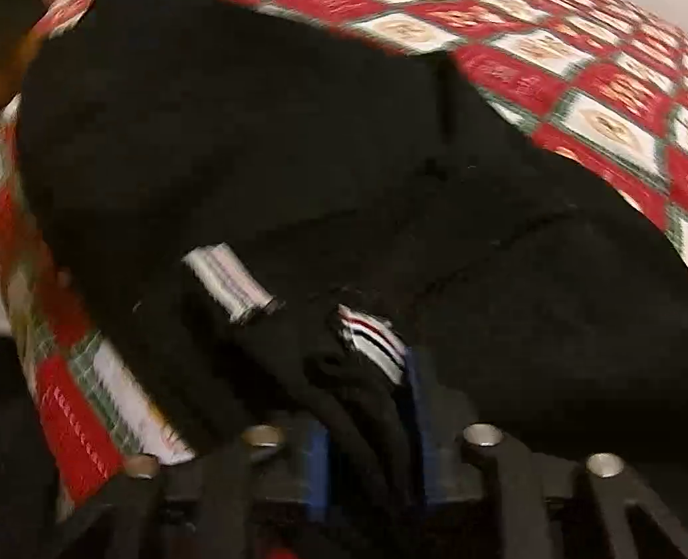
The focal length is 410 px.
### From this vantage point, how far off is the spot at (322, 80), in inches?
Approximately 7.9 inches.

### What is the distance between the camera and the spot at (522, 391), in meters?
Approximately 0.116 meters.

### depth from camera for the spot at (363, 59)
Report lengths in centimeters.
Approximately 21.4 centimeters.

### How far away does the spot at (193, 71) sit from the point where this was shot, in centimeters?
Approximately 20.2 centimeters.

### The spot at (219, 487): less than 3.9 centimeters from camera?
No.

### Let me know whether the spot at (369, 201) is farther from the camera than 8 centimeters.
Yes.

